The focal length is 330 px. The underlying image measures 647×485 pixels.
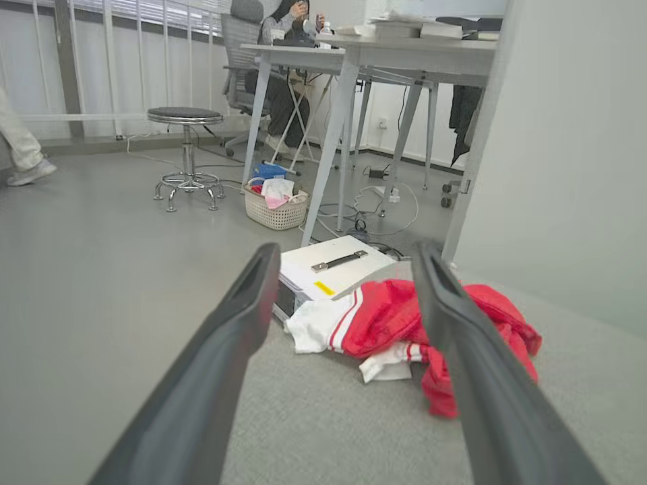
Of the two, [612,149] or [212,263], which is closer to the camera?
[612,149]

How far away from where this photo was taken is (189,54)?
101.52 inches

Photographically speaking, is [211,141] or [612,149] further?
[211,141]

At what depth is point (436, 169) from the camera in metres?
2.984

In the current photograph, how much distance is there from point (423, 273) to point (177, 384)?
66 millimetres

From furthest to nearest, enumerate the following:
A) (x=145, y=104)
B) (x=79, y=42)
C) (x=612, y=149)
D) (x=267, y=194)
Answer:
(x=145, y=104)
(x=79, y=42)
(x=267, y=194)
(x=612, y=149)

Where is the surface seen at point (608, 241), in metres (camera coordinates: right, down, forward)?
(0.539, -0.002, 0.595)

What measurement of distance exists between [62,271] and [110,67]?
1779mm

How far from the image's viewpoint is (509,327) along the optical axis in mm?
328

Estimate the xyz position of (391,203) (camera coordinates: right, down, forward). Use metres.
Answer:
(0.431, -0.252, 2.075)

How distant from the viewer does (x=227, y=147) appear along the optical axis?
8.787 feet

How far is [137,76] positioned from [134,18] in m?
0.383

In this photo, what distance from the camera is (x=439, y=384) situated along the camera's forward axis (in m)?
0.265

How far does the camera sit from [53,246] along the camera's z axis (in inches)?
50.74

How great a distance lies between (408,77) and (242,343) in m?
1.588

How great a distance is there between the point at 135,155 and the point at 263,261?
10.383 feet

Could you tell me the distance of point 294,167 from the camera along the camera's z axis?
2535 millimetres

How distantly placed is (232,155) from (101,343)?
6.958ft

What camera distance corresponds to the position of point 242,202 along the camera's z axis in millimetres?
1875

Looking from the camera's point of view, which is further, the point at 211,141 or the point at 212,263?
the point at 211,141

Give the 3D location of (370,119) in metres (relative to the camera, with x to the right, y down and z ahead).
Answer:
(0.458, -1.209, 3.171)

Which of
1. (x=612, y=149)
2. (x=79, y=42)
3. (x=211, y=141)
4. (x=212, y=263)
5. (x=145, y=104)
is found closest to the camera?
(x=612, y=149)

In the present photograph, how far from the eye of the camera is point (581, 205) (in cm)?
60.7
